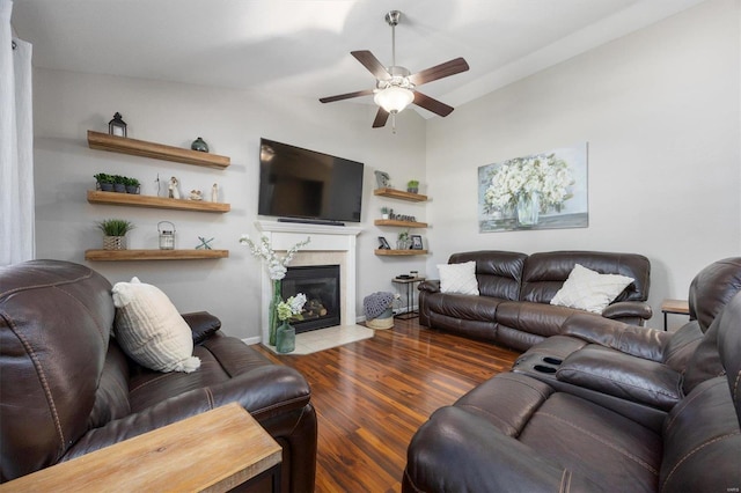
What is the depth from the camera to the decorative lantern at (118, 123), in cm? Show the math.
Edge pixels: (117, 111), (117, 136)
Actual size across the line of sight ≈ 19.8 cm
Apparent size = 136 - 111 = 25 px
Focal length ≈ 290 px
Depth = focal length * actual size / apparent size = 290 * 19.8 / 25 = 229.7 cm
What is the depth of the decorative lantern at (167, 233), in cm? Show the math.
Edge pixels: (166, 220), (166, 249)
Actual size across the line of sight ≈ 26.2 cm
Apparent size = 249 - 220 = 29 px
Depth = focal length * actual size / apparent size = 290 * 26.2 / 29 = 262.0 cm
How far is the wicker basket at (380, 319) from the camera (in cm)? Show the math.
Edge pixels: (366, 326), (393, 311)
Actual size across the line of sight ≈ 39.4 cm
Apparent size = sqrt((393 - 366)^2 + (326 - 311)^2) = 31 px
Depth = focal length * actual size / apparent size = 290 * 39.4 / 31 = 368.6 cm
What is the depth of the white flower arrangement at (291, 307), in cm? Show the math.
Edge pixels: (276, 313), (306, 301)
Actual size across the line of sight ≈ 32.5 cm
Apparent size = sqrt((306 - 276)^2 + (313 - 301)^2) = 32 px
Depth = focal length * actual size / apparent size = 290 * 32.5 / 32 = 294.5 cm
